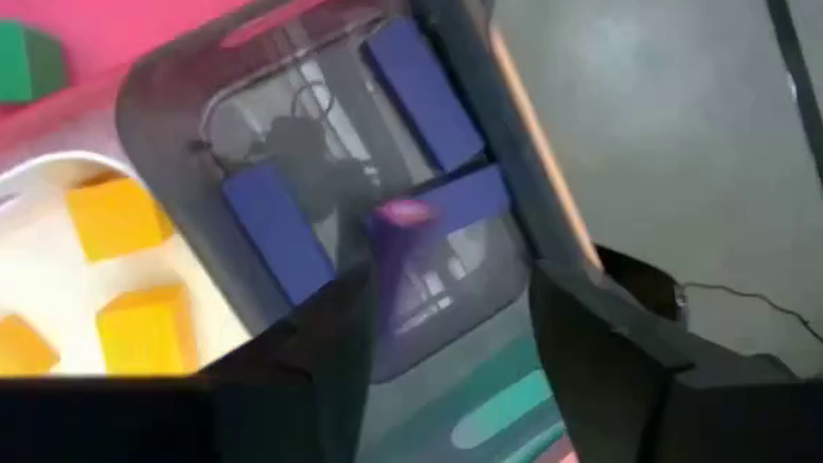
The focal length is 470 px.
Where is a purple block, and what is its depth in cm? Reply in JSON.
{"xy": [400, 60], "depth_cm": 21.9}
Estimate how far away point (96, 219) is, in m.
0.186
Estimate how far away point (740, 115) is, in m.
1.271
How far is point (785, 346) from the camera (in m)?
1.420
